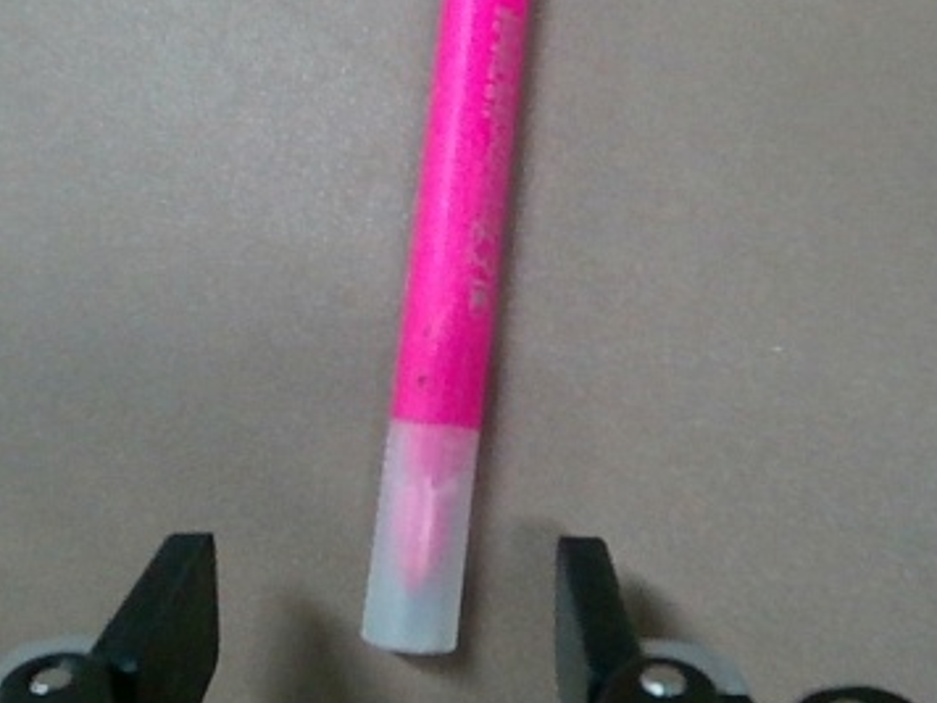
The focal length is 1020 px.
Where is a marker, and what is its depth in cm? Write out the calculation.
Position in the image: (467, 283)
Opposite edges: (409, 265), (500, 276)
Apparent size = sqrt((500 - 409)^2 + (276 - 265)^2) = 92 px
Real size ≈ 1.6 cm
Depth = focal length * real size / apparent size = 1020 * 1.6 / 92 = 17.7 cm
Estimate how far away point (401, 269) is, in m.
0.184
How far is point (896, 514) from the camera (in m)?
0.156
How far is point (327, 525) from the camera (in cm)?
17.6
